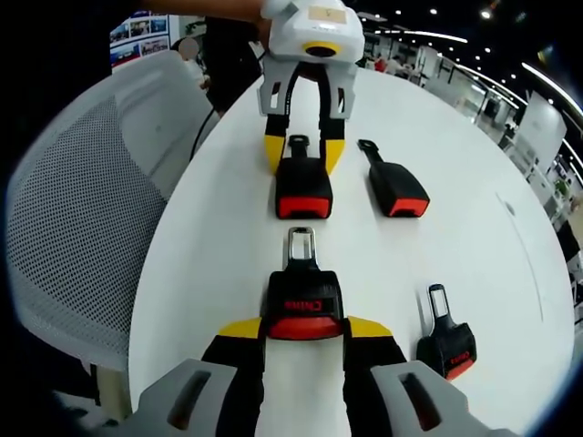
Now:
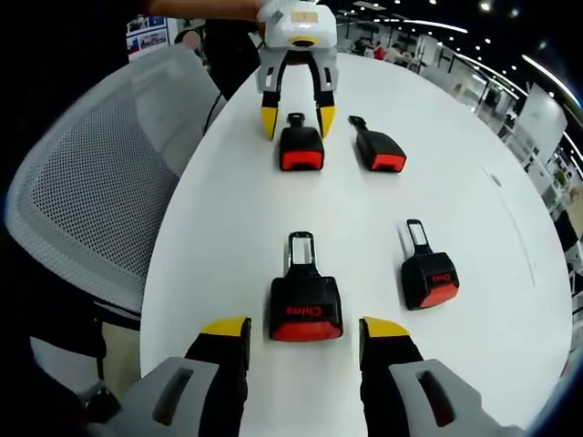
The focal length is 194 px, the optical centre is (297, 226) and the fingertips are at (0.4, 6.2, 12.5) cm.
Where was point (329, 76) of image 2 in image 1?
[342, 100]
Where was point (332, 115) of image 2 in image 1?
[340, 149]
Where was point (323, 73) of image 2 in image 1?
[336, 95]
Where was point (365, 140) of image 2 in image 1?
[381, 176]
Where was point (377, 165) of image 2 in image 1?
[396, 211]
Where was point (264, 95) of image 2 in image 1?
[269, 118]
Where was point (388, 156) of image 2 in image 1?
[410, 200]
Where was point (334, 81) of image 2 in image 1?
[348, 107]
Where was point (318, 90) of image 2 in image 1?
[326, 116]
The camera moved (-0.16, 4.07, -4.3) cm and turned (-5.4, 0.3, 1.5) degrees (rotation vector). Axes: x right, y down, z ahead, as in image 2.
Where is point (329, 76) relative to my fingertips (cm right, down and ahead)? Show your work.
Same point in image 1: (342, 100)
Lens distortion: too large to triangulate
Depth by eye ~ 19.3 cm
Right of the camera ~ 4.0 cm
Down from the camera ~ -19.3 cm
Offset = (right, down, depth) - fingertips = (4.0, -19.3, 19.3) - (0.4, 6.2, 12.5) = (3.6, -25.5, 6.8) cm
Between the fingers? no
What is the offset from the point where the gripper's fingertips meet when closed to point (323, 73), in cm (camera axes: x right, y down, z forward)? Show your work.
Same point in image 1: (336, 95)
Lens distortion: too large to triangulate
Depth by eye ~ 18.9 cm
Right of the camera ~ 3.3 cm
Down from the camera ~ -19.6 cm
Offset = (right, down, depth) - fingertips = (3.3, -19.6, 18.9) - (0.4, 6.2, 12.5) = (2.9, -25.8, 6.4) cm
Between the fingers? no
